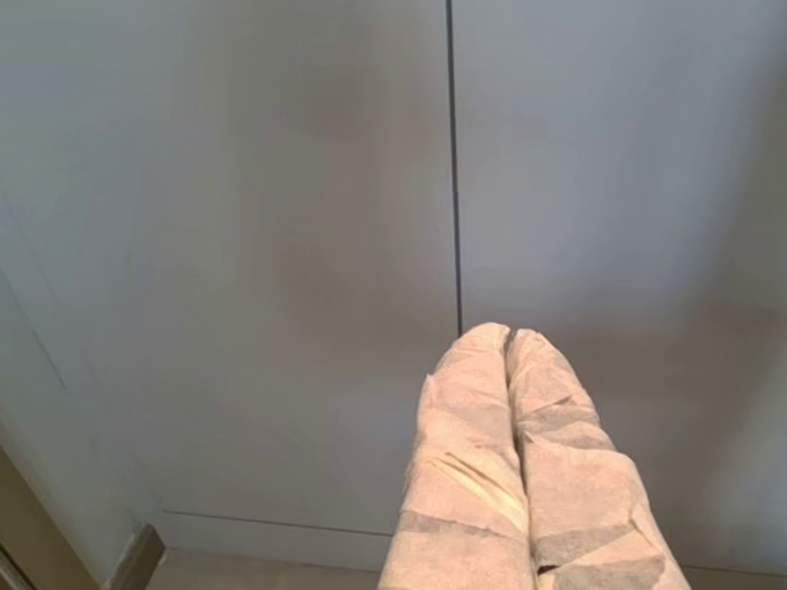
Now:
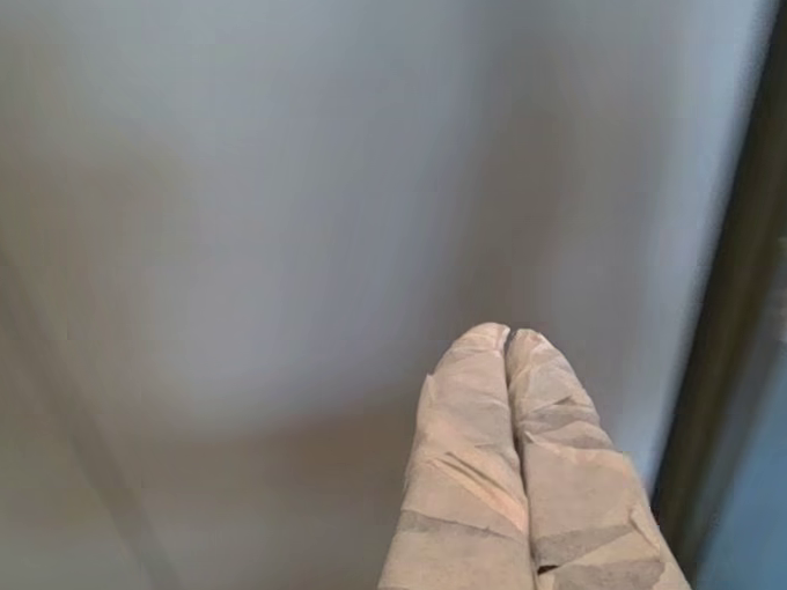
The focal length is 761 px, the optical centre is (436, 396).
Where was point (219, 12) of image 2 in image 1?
out of view
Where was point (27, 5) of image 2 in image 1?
out of view
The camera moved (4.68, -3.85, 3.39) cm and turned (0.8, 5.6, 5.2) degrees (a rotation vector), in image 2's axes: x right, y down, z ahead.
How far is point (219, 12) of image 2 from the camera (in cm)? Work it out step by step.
In image 1: out of view, so can't triangulate
Estimated depth ≈ 40.5 cm
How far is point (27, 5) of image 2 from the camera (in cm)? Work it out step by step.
In image 1: out of view, so can't triangulate
Estimated depth ≈ 36.5 cm
